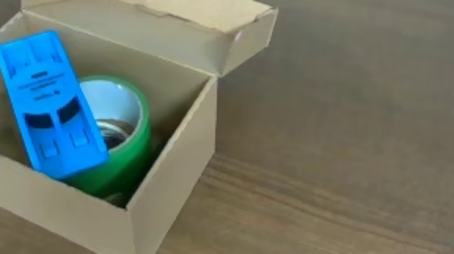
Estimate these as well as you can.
In which direction, right or left, would the green tape roll travel across the frame if it were taken away from the middle? left
Which side edge of the image is the blue case at 63,141 not close to, left or right? right
